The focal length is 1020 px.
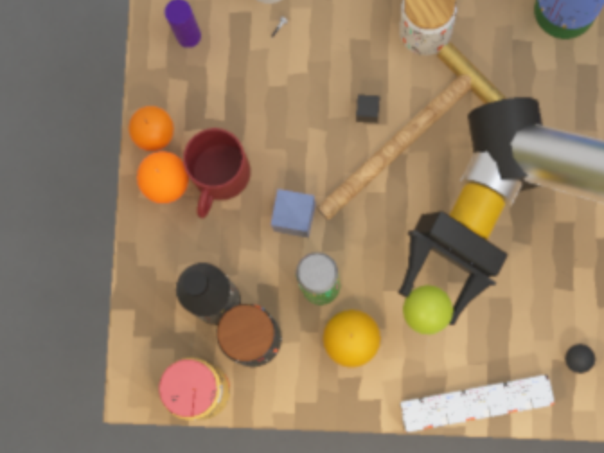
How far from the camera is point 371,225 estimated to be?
141.1 centimetres

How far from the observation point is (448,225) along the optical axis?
1240 millimetres

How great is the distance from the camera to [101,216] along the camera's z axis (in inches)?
85.23

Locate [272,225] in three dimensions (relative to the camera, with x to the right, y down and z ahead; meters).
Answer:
(-0.040, -0.001, 1.372)

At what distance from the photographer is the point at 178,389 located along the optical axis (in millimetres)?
1261

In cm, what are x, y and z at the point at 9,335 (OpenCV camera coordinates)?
(-61.2, 22.8, 212.8)

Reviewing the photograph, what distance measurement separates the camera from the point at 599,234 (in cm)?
139.0

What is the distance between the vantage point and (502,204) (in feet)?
4.171

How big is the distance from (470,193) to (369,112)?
0.712 ft

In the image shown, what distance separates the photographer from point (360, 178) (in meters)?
1.399

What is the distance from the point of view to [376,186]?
55.96 inches

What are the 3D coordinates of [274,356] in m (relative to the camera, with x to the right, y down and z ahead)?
(-0.038, 0.176, 1.368)

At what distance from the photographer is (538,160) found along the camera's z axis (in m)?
1.227

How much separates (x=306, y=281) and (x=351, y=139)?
26.3 centimetres
